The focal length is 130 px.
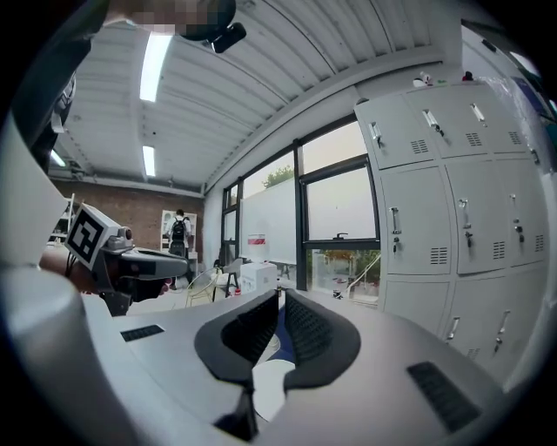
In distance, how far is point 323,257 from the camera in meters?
1.540

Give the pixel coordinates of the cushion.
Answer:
(266, 387)

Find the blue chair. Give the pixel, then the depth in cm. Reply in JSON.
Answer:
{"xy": [285, 347], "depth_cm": 62.3}

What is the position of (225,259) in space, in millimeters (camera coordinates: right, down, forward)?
(-1520, 949, 3375)

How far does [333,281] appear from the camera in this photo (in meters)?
1.427

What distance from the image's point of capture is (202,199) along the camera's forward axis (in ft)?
12.984

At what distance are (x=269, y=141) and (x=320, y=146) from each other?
2.705 feet

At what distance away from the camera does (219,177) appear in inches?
123.55

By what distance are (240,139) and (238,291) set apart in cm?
250.8

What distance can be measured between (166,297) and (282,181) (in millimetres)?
3052

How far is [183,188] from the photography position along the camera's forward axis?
356.2 centimetres

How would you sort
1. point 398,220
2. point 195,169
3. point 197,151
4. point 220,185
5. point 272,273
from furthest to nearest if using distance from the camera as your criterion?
point 220,185 > point 195,169 > point 197,151 > point 272,273 > point 398,220

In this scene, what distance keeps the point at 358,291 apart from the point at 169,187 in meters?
4.953

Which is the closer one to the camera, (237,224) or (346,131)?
(346,131)

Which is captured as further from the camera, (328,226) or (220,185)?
(220,185)

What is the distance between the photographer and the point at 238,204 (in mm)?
2948

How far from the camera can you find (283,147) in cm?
205.4

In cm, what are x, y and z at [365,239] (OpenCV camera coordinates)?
(81.8, 15.1, 114.8)

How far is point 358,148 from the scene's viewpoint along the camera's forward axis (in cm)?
126.3
